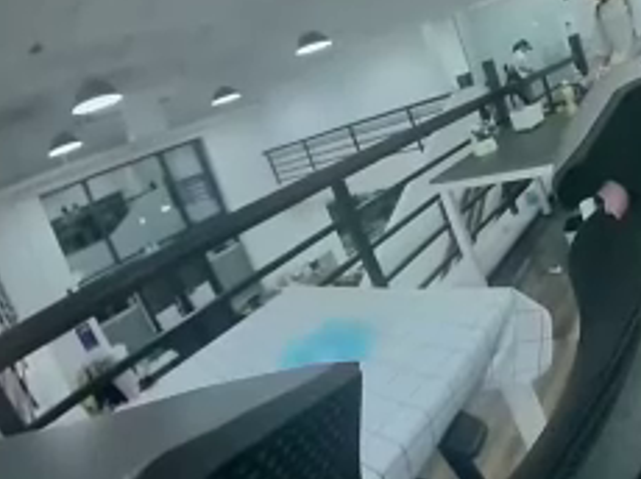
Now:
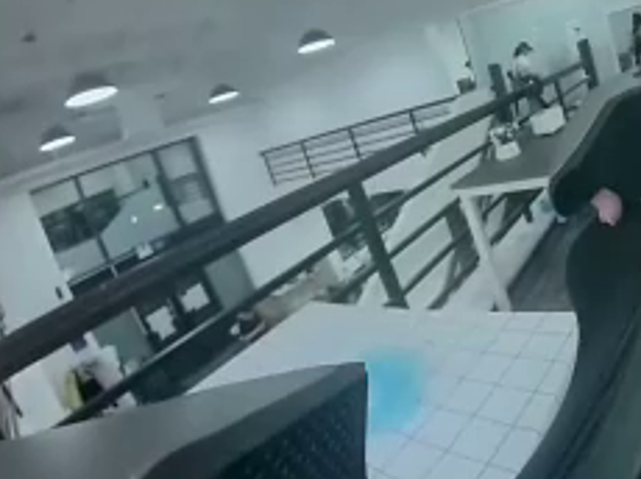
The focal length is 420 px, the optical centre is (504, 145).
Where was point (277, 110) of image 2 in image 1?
[278, 110]
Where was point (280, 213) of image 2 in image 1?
[276, 204]
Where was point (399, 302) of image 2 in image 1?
[388, 288]
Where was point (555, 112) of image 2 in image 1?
[536, 108]
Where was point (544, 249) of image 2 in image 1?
[526, 240]
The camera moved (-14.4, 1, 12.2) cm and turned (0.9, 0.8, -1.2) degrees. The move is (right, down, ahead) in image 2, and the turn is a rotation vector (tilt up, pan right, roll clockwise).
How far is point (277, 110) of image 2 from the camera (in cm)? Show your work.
Match in image 1: (278, 110)
Lens distortion: too large to triangulate
Depth by eye ~ 565.0 cm
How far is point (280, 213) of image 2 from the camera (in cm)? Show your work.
Match in image 1: (276, 204)
Lens distortion: too large to triangulate
Depth by eye ~ 124.7 cm
